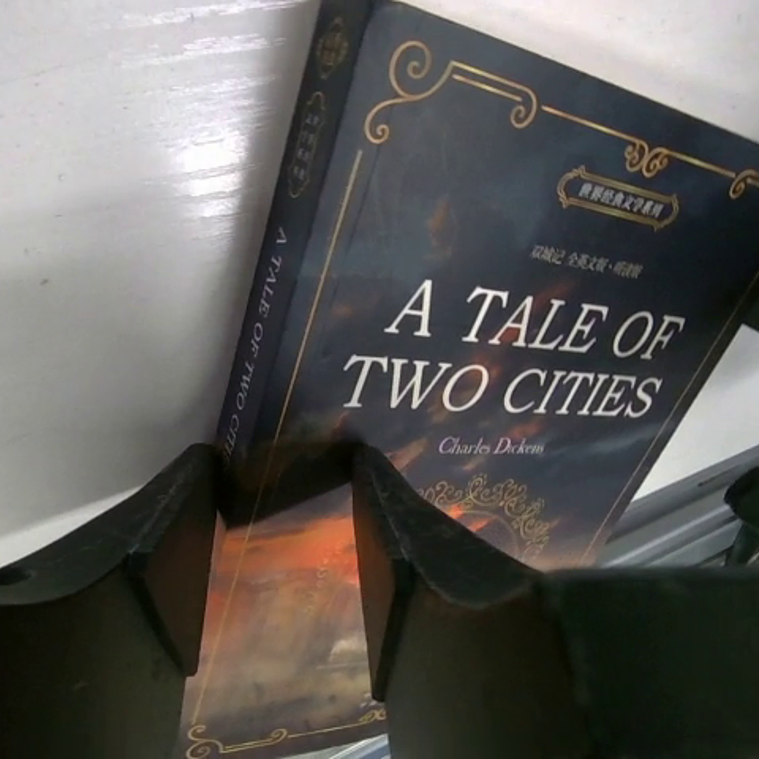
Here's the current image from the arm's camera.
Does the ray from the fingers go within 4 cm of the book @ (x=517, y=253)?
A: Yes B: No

B: No

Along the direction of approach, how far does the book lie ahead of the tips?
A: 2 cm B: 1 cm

A: 2 cm

